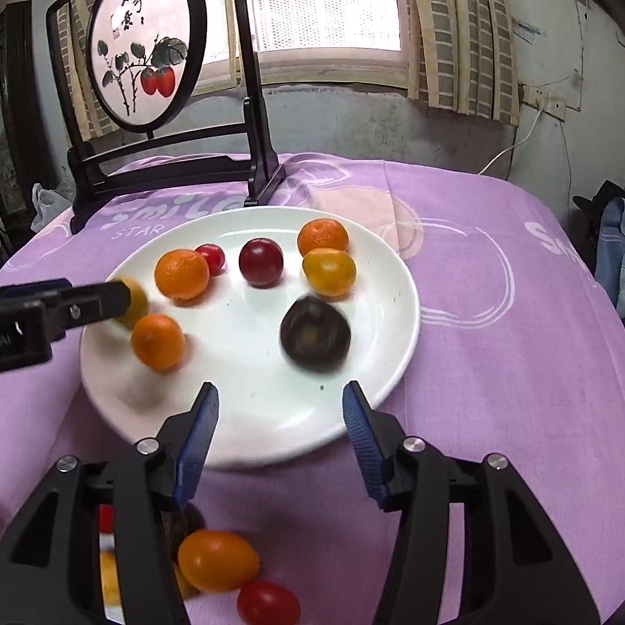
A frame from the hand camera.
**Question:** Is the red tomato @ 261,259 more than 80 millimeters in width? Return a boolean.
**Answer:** false

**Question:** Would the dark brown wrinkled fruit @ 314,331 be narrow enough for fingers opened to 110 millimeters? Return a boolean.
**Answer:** true

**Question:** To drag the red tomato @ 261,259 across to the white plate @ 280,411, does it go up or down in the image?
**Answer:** down

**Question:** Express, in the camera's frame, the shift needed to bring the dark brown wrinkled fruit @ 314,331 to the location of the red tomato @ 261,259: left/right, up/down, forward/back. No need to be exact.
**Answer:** left by 36 millimeters; up by 53 millimeters; forward by 50 millimeters

